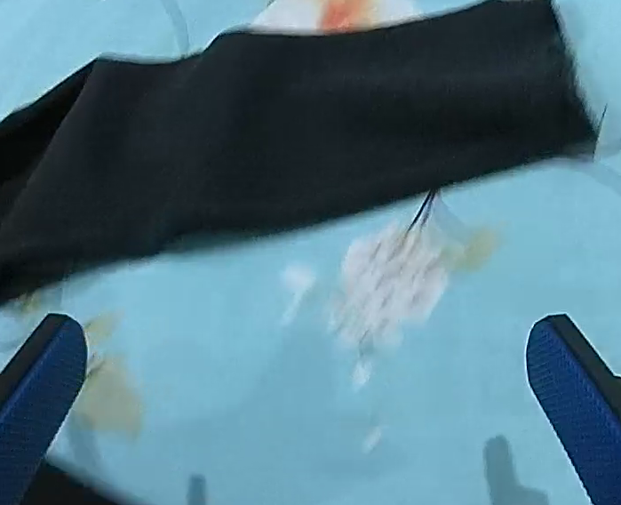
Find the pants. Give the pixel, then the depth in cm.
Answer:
(312,111), 23.7 cm

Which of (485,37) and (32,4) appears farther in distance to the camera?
(32,4)

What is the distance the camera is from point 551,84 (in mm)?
196

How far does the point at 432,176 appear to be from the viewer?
21.7 centimetres

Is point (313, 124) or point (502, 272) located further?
point (313, 124)

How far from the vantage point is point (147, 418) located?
21.7 centimetres

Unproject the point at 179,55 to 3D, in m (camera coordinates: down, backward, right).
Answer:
(-0.112, -0.294, -0.076)

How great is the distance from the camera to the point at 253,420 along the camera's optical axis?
0.676 ft

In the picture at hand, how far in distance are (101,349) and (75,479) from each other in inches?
2.44

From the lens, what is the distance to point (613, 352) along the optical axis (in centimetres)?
17.0

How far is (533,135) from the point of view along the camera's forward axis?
202 millimetres

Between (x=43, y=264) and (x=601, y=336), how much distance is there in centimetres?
25.0

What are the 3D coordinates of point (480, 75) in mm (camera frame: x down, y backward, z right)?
(-73, -214, 72)

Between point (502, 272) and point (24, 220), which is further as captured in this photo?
point (24, 220)

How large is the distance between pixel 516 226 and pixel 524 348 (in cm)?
4.9

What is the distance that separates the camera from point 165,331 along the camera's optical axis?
23.3 cm

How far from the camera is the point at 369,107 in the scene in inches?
9.00

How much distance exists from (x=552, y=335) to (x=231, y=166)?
165 mm
